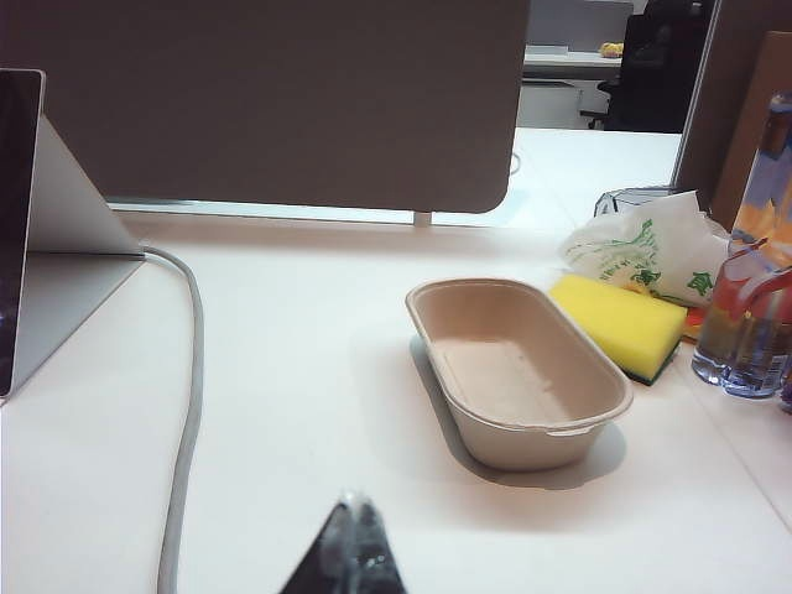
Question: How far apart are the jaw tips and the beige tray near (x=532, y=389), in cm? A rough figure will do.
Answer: 32 cm

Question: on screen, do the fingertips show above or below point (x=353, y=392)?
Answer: below

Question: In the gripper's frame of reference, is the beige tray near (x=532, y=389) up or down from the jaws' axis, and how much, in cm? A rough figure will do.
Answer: down by 19 cm

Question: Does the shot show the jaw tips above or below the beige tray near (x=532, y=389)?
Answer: below

